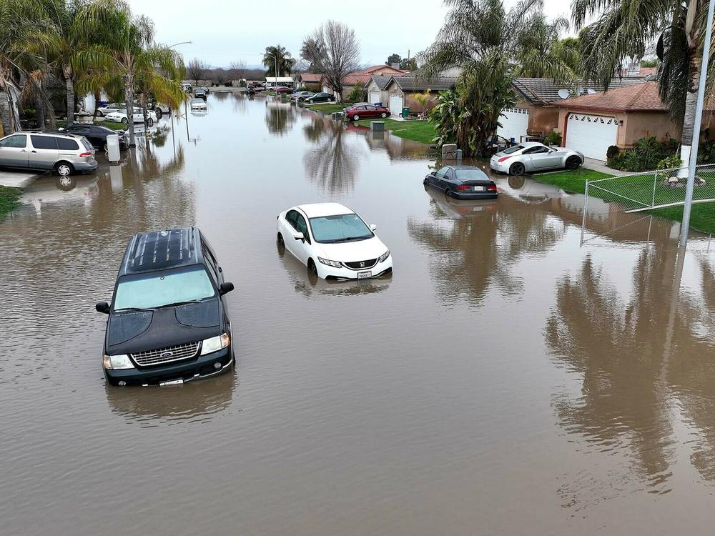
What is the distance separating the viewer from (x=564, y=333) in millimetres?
11156

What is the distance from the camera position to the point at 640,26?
879 inches

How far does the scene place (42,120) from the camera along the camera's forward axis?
125 ft

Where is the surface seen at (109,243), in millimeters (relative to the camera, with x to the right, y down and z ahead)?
(-6723, -669, 17016)

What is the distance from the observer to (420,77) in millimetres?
33938

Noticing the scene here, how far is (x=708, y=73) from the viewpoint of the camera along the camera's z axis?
20609 mm

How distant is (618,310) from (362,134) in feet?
127

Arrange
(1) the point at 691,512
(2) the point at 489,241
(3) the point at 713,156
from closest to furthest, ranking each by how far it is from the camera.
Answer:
1. (1) the point at 691,512
2. (2) the point at 489,241
3. (3) the point at 713,156

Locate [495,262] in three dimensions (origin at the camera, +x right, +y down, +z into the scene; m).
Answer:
(3.39, -0.13, 15.38)

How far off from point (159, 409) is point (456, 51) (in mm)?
29013

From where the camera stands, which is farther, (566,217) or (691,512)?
(566,217)

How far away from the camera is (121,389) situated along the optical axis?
30.2ft

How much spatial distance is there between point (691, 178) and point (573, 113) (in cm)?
1801

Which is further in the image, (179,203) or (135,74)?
(135,74)

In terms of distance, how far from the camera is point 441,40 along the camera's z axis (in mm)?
33219

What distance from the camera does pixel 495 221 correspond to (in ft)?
64.7

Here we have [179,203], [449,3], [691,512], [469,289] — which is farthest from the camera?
[449,3]

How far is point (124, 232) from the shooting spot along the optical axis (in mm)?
18188

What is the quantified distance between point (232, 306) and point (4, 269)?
20.4ft

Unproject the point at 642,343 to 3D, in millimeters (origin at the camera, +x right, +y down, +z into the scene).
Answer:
(4881, 1292, 10742)

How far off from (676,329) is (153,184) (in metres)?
21.0

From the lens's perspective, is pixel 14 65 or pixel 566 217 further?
pixel 14 65

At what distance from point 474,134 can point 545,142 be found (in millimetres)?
4178
